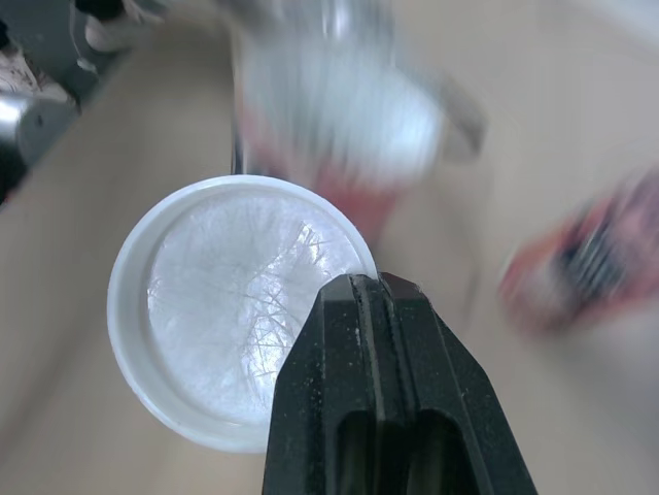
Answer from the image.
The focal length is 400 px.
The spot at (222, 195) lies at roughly 4.2 in from the camera.
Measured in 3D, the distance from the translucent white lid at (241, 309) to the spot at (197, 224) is 1.0 in.
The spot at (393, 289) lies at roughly 3.2 in from the camera.
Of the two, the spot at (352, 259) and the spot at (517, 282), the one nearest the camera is the spot at (352, 259).
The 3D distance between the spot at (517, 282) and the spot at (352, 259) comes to 9.1 in.
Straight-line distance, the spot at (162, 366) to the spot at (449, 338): 2.9 in.
